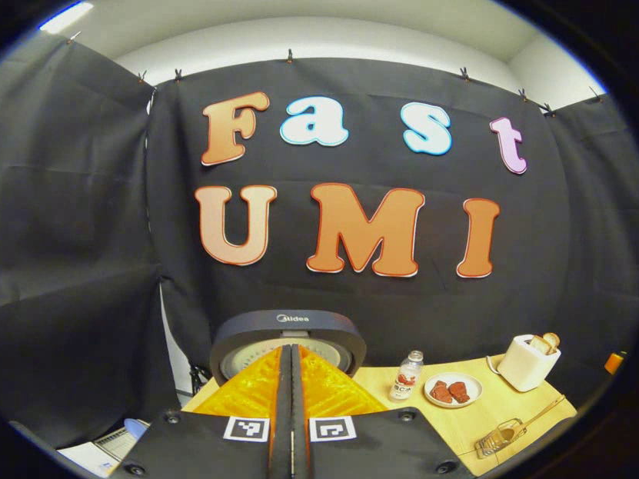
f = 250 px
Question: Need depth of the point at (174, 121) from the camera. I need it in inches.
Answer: The camera is separated from the point at (174, 121) by 27.9 inches.

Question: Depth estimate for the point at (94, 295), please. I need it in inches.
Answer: The distance between the lens and the point at (94, 295) is 19.2 inches.

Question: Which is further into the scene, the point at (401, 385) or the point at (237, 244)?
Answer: Comparing how far the point at (401, 385) and the point at (237, 244) are from the camera, the farther is the point at (237, 244).

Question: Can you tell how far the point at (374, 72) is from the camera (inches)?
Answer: The picture puts the point at (374, 72) at a depth of 26.8 inches.

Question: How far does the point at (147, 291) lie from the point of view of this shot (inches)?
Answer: The range from the camera to the point at (147, 291) is 29.3 inches.

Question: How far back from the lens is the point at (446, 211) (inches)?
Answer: From the lens, the point at (446, 211) is about 28.3 inches away.

